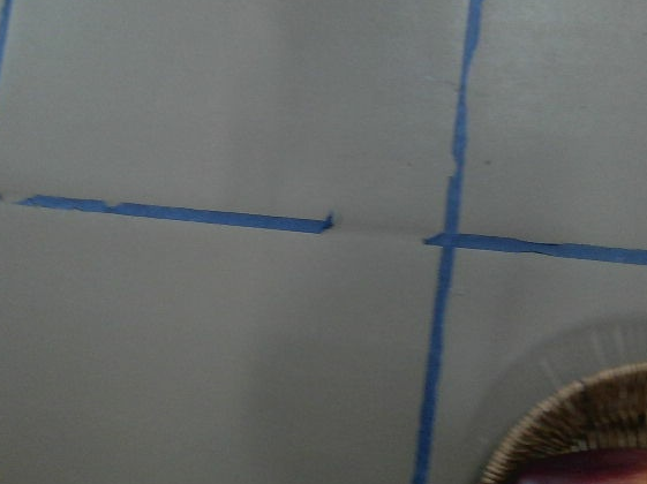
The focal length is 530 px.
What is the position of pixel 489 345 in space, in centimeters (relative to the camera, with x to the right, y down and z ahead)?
(11.4, 7.1, 36.6)

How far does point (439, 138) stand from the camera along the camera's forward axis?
0.387m

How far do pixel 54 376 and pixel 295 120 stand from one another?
0.277m

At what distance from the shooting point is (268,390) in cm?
39.1

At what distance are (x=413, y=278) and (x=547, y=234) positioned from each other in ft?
0.315

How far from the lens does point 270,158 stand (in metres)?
0.409

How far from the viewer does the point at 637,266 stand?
0.355 meters

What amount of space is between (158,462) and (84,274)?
0.515 feet

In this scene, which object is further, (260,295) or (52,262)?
(52,262)

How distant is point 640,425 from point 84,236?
1.382ft

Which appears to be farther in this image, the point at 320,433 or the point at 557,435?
the point at 320,433

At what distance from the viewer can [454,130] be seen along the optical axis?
15.19 inches

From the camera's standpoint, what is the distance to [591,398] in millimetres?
320

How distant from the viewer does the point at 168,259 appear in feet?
1.362

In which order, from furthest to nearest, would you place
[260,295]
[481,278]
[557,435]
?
1. [260,295]
2. [481,278]
3. [557,435]

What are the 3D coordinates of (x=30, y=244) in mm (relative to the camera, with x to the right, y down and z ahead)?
(-241, 2, 438)

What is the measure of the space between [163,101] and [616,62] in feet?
1.114

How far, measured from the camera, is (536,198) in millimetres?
371

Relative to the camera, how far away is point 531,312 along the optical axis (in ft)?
1.193

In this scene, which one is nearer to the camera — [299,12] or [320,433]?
[320,433]

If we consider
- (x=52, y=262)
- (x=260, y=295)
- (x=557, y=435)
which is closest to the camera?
(x=557, y=435)

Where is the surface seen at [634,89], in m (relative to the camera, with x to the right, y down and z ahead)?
(0.215, -0.106, 0.367)

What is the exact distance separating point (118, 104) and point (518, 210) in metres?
0.324
